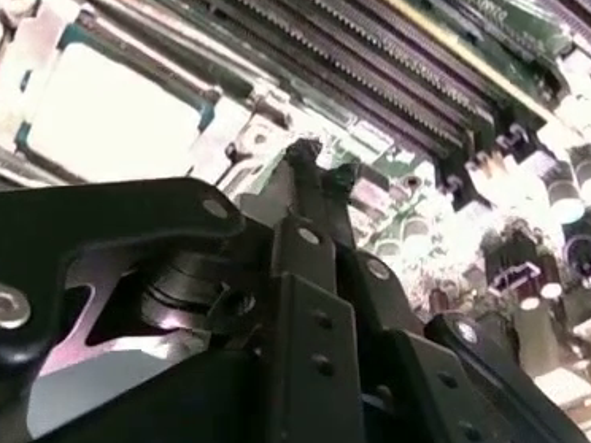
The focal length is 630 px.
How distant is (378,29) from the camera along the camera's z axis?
0.146 meters

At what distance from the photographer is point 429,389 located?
0.287 ft

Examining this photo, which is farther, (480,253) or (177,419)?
(480,253)

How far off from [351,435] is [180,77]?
0.365ft

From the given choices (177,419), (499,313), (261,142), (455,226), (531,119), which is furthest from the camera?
(499,313)

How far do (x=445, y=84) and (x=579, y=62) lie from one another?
0.097 ft

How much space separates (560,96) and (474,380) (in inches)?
2.57

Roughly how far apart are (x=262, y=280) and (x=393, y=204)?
9.0 cm

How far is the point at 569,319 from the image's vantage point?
19.8 centimetres

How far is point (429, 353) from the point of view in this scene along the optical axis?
0.316ft

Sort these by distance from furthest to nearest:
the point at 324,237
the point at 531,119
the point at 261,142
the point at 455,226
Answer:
the point at 455,226, the point at 261,142, the point at 531,119, the point at 324,237

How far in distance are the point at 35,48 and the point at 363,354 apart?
112 millimetres

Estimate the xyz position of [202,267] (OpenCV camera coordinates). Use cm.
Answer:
(-1.6, 0.8, 10.7)

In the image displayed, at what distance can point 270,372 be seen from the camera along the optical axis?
0.255 ft

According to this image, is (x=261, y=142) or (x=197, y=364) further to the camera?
(x=261, y=142)

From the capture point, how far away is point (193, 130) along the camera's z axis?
0.552 feet

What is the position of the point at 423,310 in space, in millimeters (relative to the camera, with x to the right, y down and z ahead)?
(44, 31, 219)

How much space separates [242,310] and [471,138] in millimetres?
83

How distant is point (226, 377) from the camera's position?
8.2cm

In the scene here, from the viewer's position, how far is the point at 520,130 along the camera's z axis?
14.9 centimetres

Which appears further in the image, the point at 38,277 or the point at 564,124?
the point at 564,124

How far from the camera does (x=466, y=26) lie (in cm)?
14.5

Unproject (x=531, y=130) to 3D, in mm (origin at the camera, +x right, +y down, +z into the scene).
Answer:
(54, -21, 150)
